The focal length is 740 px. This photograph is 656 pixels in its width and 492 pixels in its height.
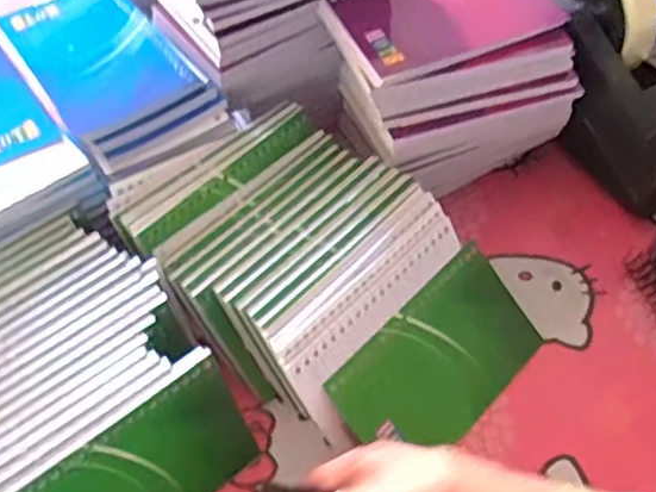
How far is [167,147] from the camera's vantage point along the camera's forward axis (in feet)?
1.424

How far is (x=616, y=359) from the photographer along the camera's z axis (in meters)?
0.439

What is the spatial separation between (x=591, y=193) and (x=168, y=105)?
0.966ft

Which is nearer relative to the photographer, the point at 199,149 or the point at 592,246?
the point at 199,149

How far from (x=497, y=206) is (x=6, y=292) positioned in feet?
1.034

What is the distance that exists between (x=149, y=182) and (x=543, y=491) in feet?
0.850

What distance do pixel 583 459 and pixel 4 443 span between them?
29.8 centimetres

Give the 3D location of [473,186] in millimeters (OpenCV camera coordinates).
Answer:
(103, -42, 520)

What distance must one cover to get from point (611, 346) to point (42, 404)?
0.322 m

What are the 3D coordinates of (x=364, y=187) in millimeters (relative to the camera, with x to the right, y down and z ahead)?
(22, -34, 431)

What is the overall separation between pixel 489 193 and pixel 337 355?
19.4 centimetres

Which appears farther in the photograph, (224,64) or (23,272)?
(224,64)

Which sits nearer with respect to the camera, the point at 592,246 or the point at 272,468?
the point at 272,468

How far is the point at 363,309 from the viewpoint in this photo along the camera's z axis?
39.3 cm

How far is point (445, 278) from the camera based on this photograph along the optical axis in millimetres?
422

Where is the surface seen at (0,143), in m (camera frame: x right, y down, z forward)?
(-0.184, -0.057, 0.413)

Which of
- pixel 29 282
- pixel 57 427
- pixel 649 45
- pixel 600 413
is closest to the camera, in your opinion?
pixel 57 427

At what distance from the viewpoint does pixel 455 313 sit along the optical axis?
16.60 inches

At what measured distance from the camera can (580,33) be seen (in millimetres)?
477

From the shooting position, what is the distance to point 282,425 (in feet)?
1.355

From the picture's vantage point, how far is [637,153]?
0.470 meters

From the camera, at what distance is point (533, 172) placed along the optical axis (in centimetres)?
52.6

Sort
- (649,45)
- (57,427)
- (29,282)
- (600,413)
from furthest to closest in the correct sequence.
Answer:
(649,45)
(600,413)
(29,282)
(57,427)
